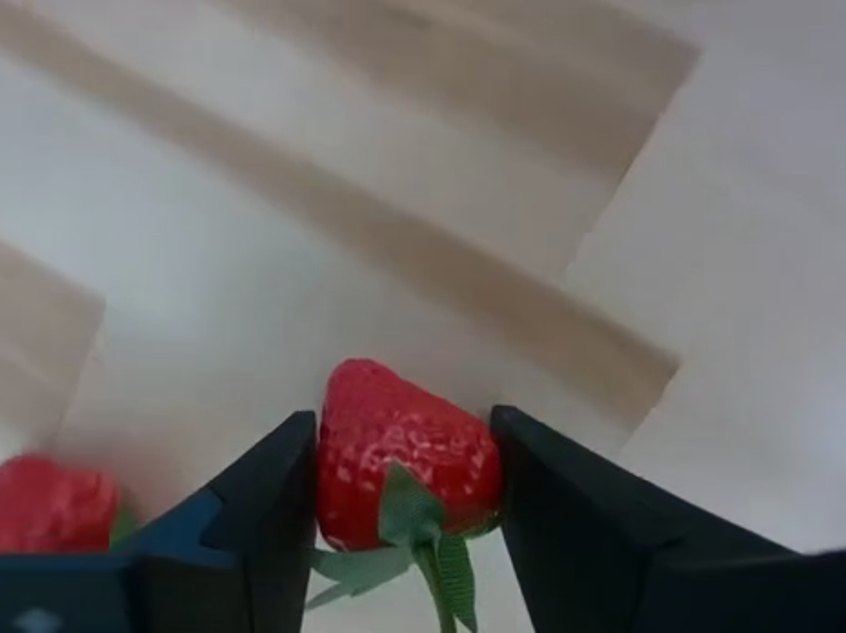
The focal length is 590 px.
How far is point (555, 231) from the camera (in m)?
0.10
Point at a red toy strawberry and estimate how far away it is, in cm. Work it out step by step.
Location: (408, 453)
Opposite edges: (318, 489), (493, 523)
Apparent size = √((493 - 318)² + (523 - 489)²) = 178 px
Real size ≈ 2.8 cm
Depth = focal length · real size / apparent size = 590 · 2.8 / 178 = 9.3 cm
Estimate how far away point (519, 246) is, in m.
0.10
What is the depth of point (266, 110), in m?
0.10
